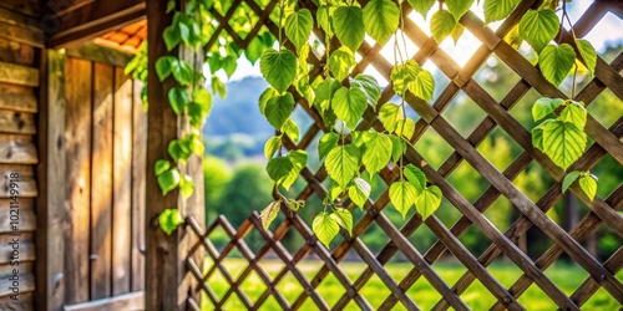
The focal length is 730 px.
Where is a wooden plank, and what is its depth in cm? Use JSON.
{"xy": [76, 178], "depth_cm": 475.1}
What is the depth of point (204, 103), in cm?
392.8
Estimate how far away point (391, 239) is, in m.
3.386
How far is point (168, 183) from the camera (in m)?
3.809
